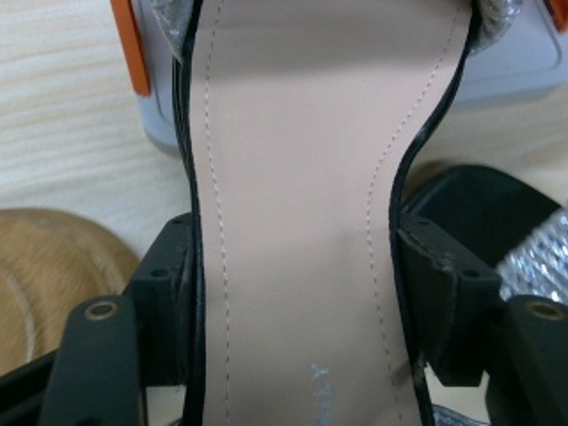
> Quick check: how far is the spot at (268, 329) from the spot at (489, 63) in inches?
8.2
> How much distance separates the camera from the spot at (103, 43) in inches?
7.7
> Could you check which is nearer to the camera, the spot at (210, 313) or the spot at (162, 224)?
spot at (210, 313)
> does the spot at (386, 373) sit further than 5 inches away from the lens
Yes or no?
no
> The spot at (162, 224) is how far from the spot at (386, 373) in inches?
5.0
> What distance separates the spot at (153, 332) from the camera in inches?
2.8
